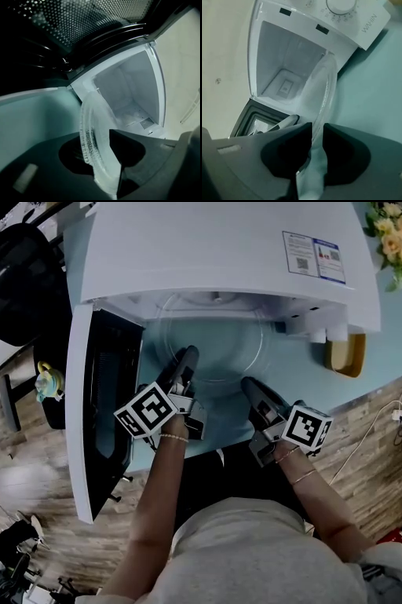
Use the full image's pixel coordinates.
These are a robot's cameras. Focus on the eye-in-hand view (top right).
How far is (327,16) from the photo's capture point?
0.247ft

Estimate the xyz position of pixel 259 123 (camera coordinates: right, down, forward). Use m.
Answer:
(-0.162, 0.093, 0.311)

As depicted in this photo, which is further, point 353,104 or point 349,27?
point 353,104

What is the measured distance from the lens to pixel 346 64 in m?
0.18

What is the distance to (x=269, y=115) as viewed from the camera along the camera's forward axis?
32.3cm

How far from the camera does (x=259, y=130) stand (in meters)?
0.30

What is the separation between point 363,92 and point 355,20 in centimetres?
11.4

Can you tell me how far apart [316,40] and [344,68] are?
10.6 cm

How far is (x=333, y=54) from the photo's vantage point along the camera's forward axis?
5.67 inches

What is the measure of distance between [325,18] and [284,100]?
1.151 feet

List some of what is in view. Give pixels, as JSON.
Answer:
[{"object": "plate", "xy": [323, 85]}, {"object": "control panel", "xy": [328, 2]}]

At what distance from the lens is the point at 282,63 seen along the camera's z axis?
450 mm

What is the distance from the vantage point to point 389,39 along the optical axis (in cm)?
6.1

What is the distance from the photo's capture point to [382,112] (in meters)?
0.07

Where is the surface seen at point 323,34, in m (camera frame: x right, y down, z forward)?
(0.034, -0.120, 0.117)

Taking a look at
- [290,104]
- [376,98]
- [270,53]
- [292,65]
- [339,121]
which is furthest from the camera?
[292,65]

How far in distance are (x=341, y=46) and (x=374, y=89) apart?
4.04 inches

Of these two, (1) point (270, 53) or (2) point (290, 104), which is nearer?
(1) point (270, 53)
